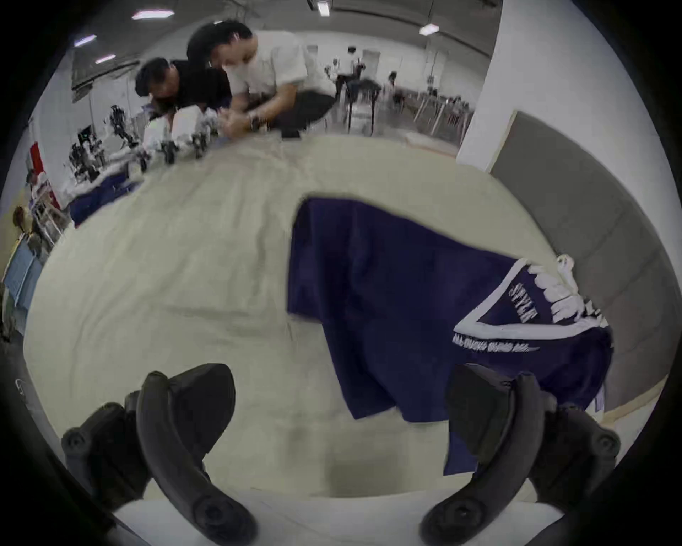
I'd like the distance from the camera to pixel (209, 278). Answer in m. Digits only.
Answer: 0.237
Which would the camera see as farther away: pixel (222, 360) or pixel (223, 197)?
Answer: pixel (223, 197)
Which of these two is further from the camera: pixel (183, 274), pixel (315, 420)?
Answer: pixel (183, 274)
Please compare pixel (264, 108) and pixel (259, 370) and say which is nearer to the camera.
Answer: pixel (259, 370)
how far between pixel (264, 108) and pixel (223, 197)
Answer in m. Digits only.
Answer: 0.554
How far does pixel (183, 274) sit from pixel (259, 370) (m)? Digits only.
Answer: 0.181
